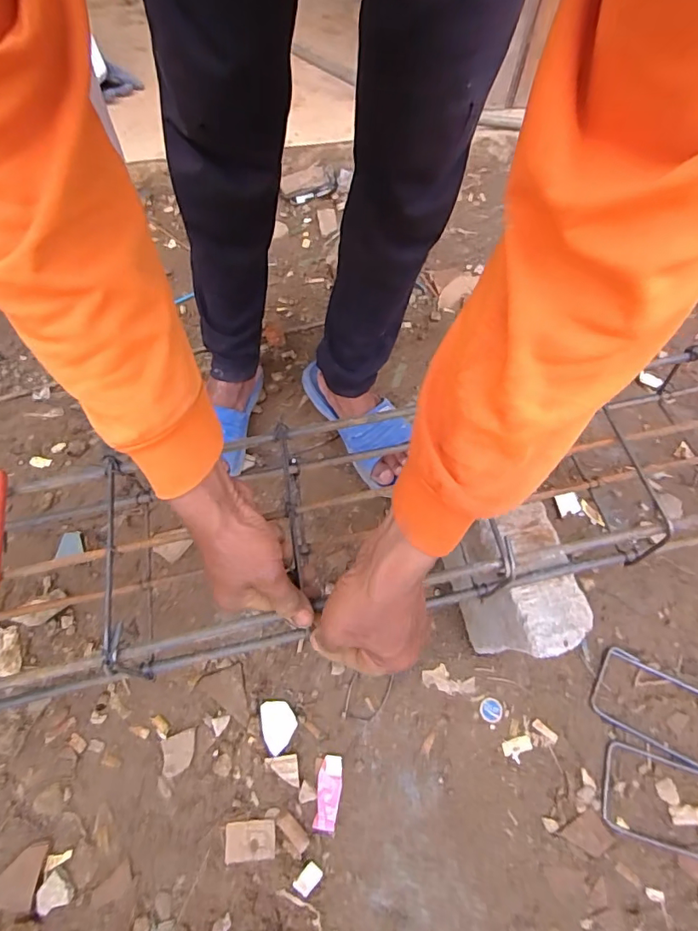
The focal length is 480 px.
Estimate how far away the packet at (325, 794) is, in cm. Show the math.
Endpoints: (332, 754), (323, 834)
Actual size ≈ 9.3 cm
Size in pixels = sqrt((332 - 323)^2 + (834 - 754)^2) = 81 px
Distance = focal length * actual size / size in pixels = 480 * 9.3 / 81 = 55.1 cm
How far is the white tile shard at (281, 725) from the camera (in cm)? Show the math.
Endpoints: (272, 700), (276, 757)
Actual size ≈ 6.9 cm
Size in pixels = sqrt((276 - 272)^2 + (757 - 700)^2) = 57 px
Distance = focal length * actual size / size in pixels = 480 * 6.9 / 57 = 58.1 cm
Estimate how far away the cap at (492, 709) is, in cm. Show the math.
Endpoints: (491, 697), (491, 724)
Actual size ≈ 3.4 cm
Size in pixels = 724 - 697 = 27 px
Distance = focal length * actual size / size in pixels = 480 * 3.4 / 27 = 60.4 cm
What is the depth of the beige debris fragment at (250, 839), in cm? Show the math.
Endpoints: (224, 842), (275, 842)
Actual size ≈ 5.7 cm
Size in pixels = 275 - 224 = 51 px
Distance = focal length * actual size / size in pixels = 480 * 5.7 / 51 = 53.6 cm
